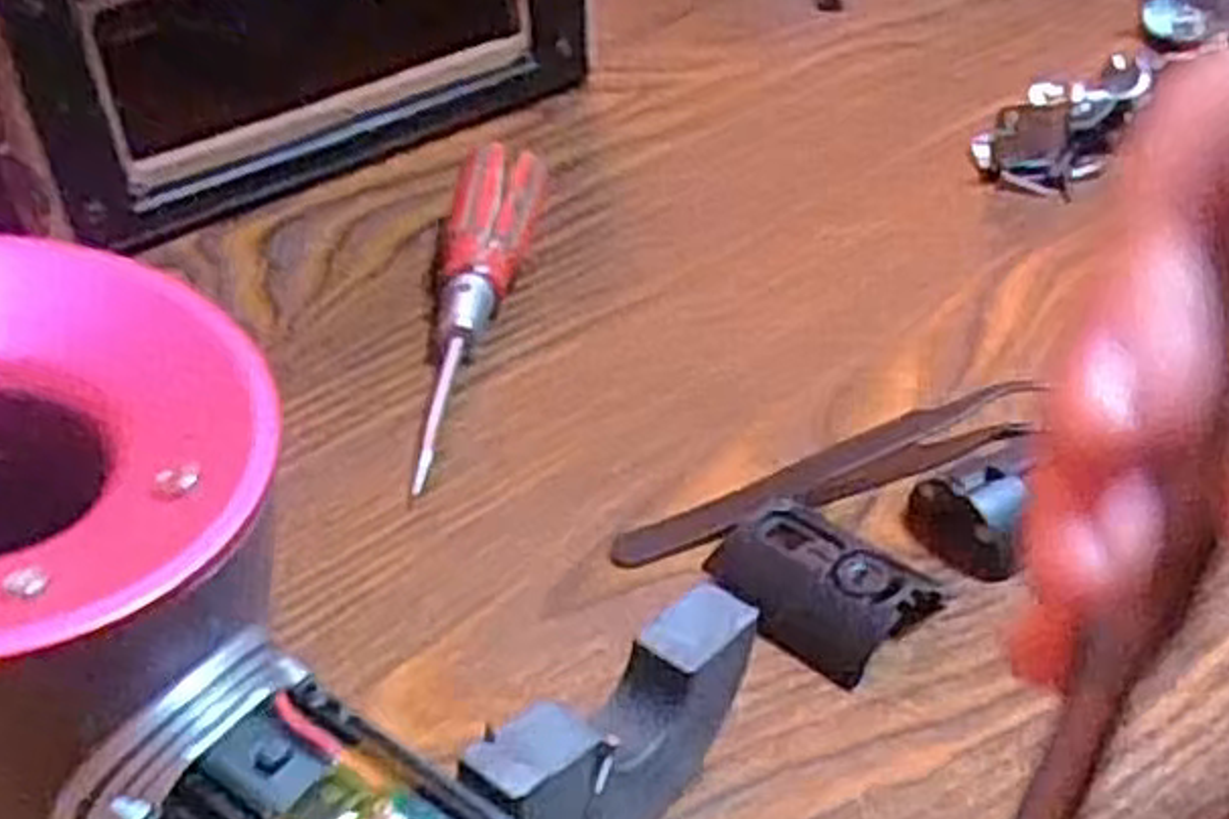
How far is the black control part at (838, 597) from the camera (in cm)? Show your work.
Edges: (727, 533), (894, 639)
True span ≈ 4.2 cm
Span in the image = √((894 - 727)² + (639 - 533)²) = 198 px
Focal length ≈ 1320 px
Depth = focal length × true span / span in the image = 1320 × 4.2 / 198 = 28.0 cm
